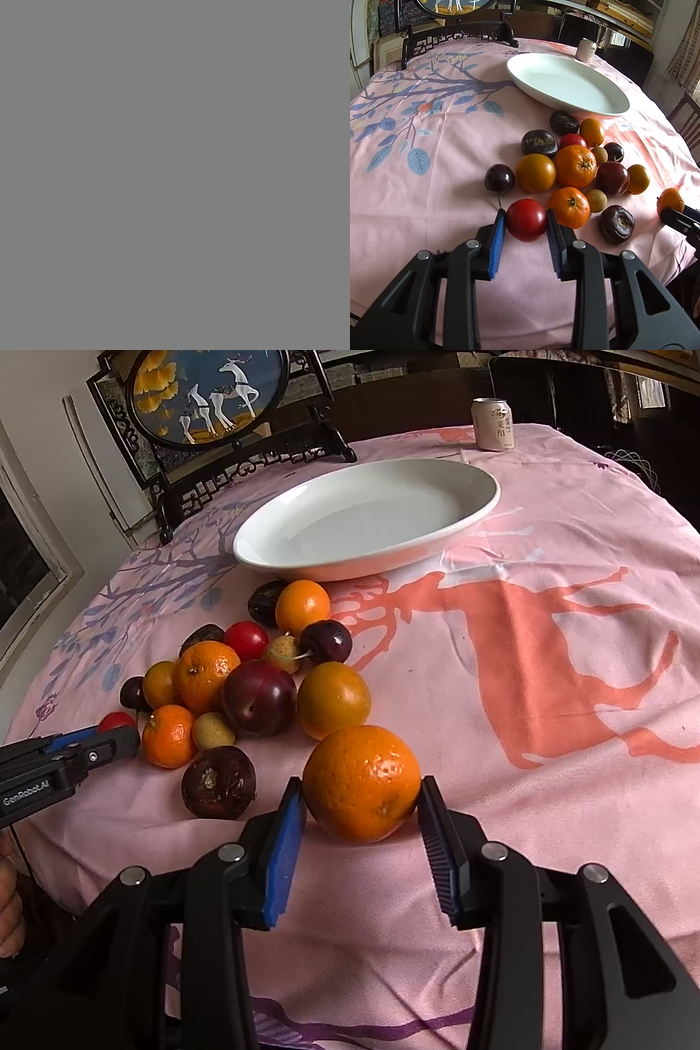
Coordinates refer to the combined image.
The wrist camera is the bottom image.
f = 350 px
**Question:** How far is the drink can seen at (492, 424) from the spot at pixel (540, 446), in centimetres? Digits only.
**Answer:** 9.6

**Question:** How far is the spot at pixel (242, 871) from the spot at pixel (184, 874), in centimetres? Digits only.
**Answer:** 1.7

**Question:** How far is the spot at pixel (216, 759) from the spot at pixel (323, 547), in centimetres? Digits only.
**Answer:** 21.7

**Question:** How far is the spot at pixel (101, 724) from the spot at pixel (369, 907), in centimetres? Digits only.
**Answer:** 20.0

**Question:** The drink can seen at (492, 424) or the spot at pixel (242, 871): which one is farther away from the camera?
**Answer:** drink can seen at (492, 424)

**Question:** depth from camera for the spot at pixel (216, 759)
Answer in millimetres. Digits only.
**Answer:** 163

